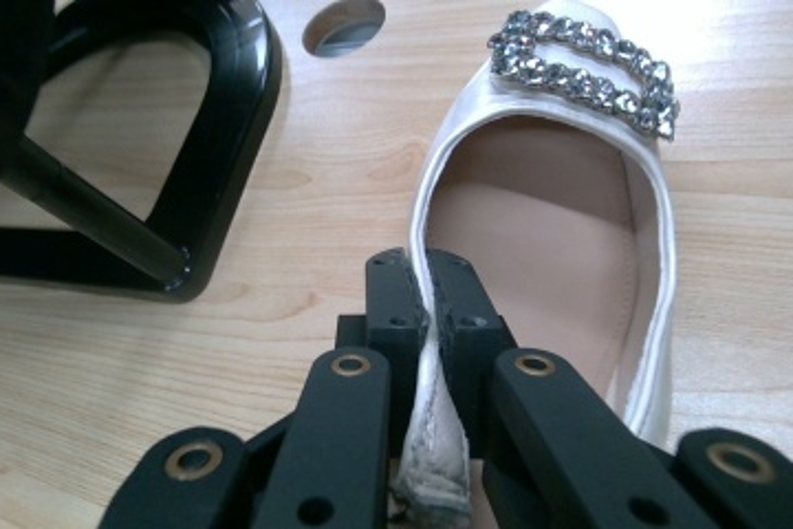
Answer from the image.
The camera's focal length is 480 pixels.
the shoe at [542, 195] distance from lens = 6 inches.
the jewelled buckle at [646, 111] depth value = 5 inches.
real length of the jewelled buckle at [646, 111] = 2 inches.
